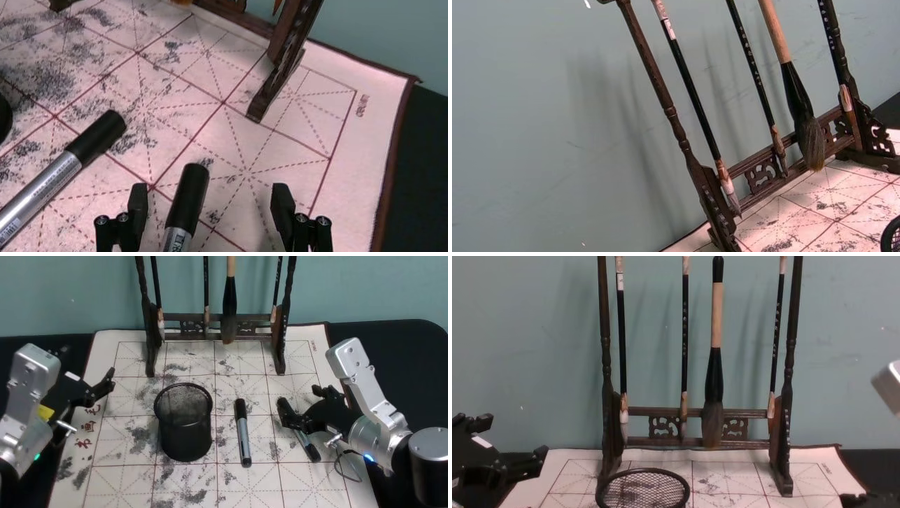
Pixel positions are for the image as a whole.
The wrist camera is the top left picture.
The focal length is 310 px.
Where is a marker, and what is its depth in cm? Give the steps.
Pixel: (29, 201)
Endpoints: (23, 188), (41, 207)
Span in the image = √((41 - 23)² + (207 - 188)²) = 26 px
Real span ≈ 1.6 cm
Distance = focal length × real span / span in the image = 310 × 1.6 / 26 = 19.1 cm
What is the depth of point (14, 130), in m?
0.23
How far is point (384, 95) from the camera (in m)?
0.30
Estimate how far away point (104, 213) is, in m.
0.20
